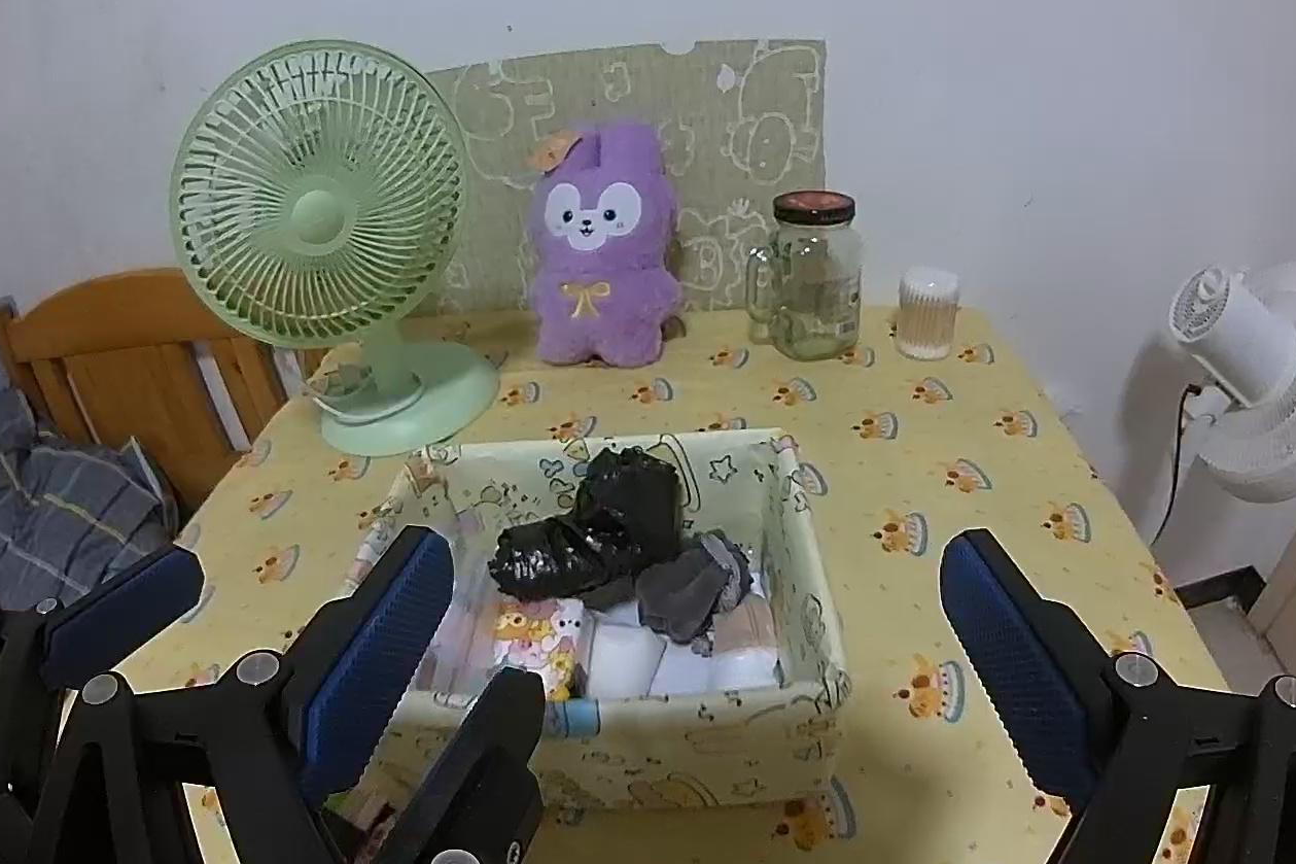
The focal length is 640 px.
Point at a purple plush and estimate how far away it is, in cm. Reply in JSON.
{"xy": [596, 250], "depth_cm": 53.8}
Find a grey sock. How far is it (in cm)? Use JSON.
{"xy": [689, 580], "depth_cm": 28.8}
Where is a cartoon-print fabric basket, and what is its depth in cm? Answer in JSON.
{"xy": [700, 764], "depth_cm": 19.7}
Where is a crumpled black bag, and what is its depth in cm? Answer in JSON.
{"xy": [588, 538], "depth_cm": 28.0}
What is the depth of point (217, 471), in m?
0.77
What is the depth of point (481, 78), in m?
0.56
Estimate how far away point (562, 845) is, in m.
0.21
